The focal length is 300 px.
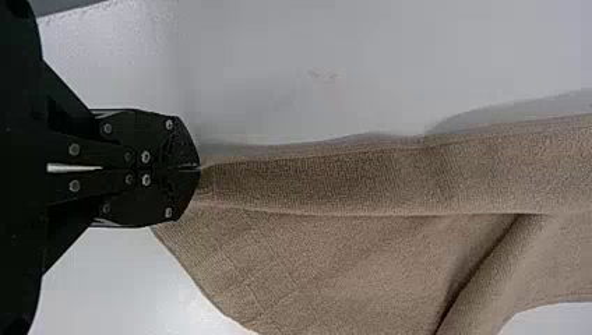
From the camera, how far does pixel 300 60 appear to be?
0.948ft

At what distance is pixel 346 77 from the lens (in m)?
0.294

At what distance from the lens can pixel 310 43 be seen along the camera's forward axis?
0.285 metres

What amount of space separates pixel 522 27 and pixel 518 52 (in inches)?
0.86

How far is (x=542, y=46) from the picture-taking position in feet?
0.921

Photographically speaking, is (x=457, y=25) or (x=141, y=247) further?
(x=141, y=247)

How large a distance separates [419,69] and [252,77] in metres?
0.162

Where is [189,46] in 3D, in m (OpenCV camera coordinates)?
(-0.105, -0.113, 0.285)

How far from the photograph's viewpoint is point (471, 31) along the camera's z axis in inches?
11.02

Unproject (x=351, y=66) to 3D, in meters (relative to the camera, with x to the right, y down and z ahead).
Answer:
(0.049, -0.096, 0.292)

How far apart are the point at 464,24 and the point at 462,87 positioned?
0.057 m

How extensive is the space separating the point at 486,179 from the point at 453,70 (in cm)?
10.9

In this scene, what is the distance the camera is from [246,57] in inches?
11.32

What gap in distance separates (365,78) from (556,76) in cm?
18.2

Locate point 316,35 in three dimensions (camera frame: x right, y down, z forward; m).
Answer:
(0.015, -0.122, 0.282)

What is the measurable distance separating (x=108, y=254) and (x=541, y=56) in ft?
1.586

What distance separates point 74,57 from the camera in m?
0.285

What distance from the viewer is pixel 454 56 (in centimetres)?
28.8

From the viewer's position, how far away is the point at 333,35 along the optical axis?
0.927 feet
